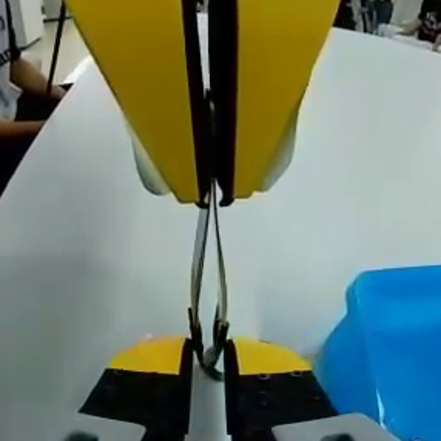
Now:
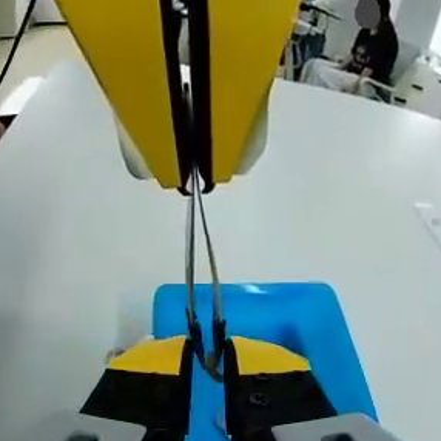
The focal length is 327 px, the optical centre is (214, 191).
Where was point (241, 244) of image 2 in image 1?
[393, 210]
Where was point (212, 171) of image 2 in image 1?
moved
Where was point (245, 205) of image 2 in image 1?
[385, 163]
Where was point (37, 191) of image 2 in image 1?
[119, 147]
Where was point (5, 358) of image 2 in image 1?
[79, 389]
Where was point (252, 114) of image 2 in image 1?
moved
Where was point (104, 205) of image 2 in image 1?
hidden
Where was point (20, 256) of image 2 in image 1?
[99, 233]
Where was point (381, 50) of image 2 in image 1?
out of view
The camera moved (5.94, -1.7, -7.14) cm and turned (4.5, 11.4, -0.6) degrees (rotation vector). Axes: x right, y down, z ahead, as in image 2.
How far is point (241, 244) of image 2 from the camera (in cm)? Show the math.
Same point in image 1: (393, 210)
Lens distortion: too large to triangulate
Depth by eye ≈ 30.2 cm
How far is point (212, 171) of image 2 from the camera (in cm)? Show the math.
Same point in image 1: it moved, so can't triangulate
Depth by eye ≈ 6.5 cm
